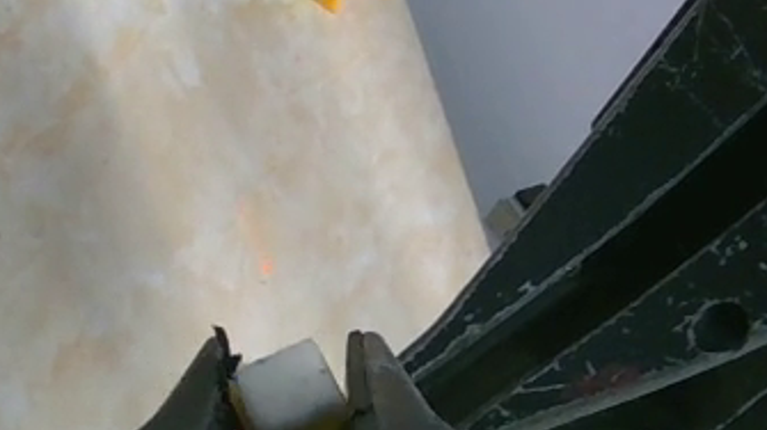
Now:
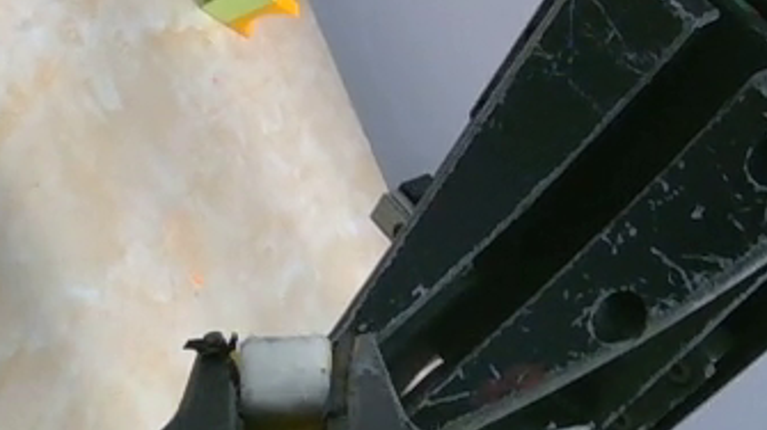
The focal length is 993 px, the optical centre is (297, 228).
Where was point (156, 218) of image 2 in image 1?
[229, 201]
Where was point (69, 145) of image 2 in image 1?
[144, 121]
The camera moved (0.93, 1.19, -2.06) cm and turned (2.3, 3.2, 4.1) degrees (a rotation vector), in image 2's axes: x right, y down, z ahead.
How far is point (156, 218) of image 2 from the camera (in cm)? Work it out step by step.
Match in image 1: (229, 201)
Lens distortion: small
Corrected for the turn = (229, 201) rotated by (-2.3, -3.2, -4.1) degrees = (173, 248)
Disparity in y = 248 - 218 = 30 px
Pixels from centre = 248 - 228 = 20 px
Depth = (focal length * move down - pixels from centre * move ahead) / disparity = (993 * 1.19 - 20 * (-2.06)) / 30 = (1181.67 - (-41.2)) / 30 = 1222.87 / 30 = 40.8 cm
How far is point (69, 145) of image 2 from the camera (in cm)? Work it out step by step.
Match in image 1: (144, 121)
Lens distortion: small
Corrected for the turn = (144, 121) rotated by (-2.3, -3.2, -4.1) degrees = (81, 174)
Disparity in y = 174 - 145 = 29 px
Pixels from centre = 174 - 228 = -54 px
Depth = (focal length * move down - pixels from centre * move ahead) / disparity = (993 * 1.19 - (-54) * (-2.06)) / 29 = (1181.67 - 111.24) / 29 = 1070.43 / 29 = 36.9 cm
